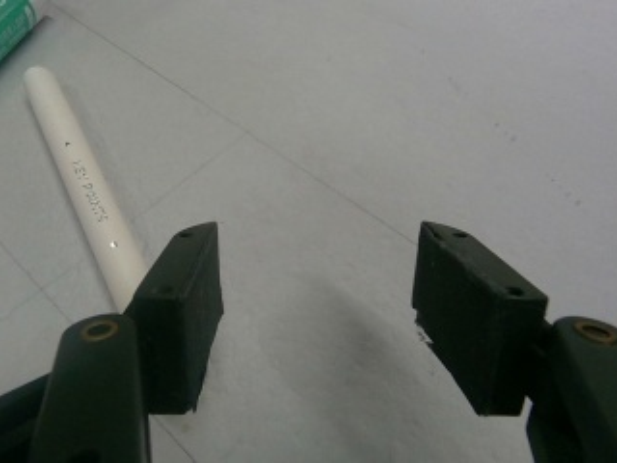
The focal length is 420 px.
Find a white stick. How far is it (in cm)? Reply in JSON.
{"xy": [80, 182], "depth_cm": 13.8}
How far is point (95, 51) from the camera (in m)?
0.20
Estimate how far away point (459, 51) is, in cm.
20.3
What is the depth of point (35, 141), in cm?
16.3
